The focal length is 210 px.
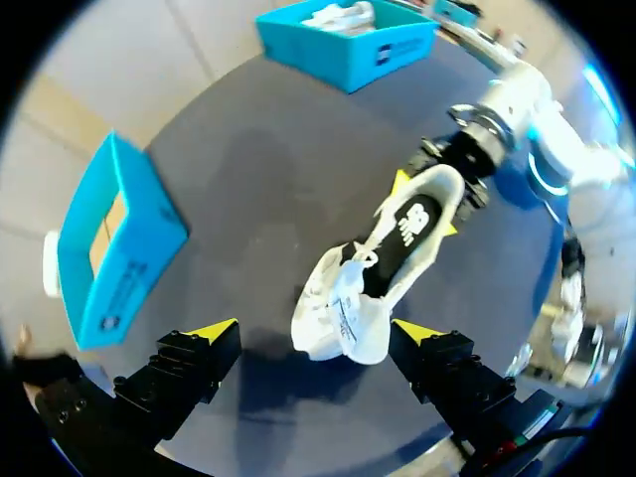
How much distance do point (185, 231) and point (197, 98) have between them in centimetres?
37.1

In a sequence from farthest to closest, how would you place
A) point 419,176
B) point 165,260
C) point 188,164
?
point 188,164, point 165,260, point 419,176

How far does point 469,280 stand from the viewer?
278 millimetres

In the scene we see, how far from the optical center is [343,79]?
12.38 inches

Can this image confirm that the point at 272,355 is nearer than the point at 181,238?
Yes

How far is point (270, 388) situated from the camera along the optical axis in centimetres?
27.7

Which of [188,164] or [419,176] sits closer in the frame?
[419,176]

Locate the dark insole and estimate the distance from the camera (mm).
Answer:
(402, 224), 266 mm

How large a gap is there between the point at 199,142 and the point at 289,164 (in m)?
0.22

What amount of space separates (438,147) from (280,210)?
26.0 centimetres

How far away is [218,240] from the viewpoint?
1.048ft

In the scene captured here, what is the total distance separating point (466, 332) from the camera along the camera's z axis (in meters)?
0.27

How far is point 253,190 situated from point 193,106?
13.29 inches

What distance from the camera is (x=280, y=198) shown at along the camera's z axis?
322 mm

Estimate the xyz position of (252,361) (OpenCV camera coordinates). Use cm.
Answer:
(-10.0, 18.7, 28.6)

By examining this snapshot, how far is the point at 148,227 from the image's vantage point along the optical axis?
0.757 feet

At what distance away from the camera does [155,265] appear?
0.29 metres

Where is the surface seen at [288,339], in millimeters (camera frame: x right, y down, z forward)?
(-41, 143, 288)
